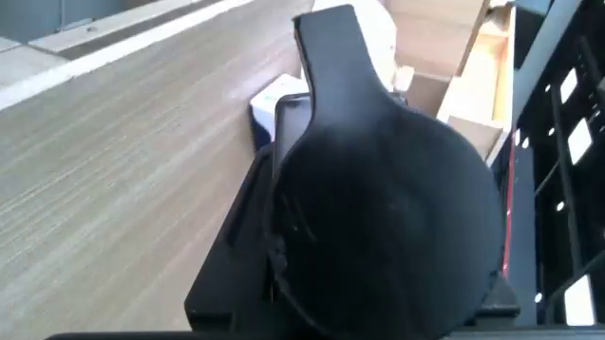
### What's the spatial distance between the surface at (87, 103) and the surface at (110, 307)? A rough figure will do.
22 centimeters

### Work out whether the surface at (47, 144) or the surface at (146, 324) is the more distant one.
the surface at (146, 324)

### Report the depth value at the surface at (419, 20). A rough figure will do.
88 centimeters

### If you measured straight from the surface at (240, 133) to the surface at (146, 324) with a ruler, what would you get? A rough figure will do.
28 centimeters

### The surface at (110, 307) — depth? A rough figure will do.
33 centimeters

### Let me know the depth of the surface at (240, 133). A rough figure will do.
45 centimeters

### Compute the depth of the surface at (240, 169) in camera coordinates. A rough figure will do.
48 centimeters

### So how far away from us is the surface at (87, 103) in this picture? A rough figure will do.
24 centimeters

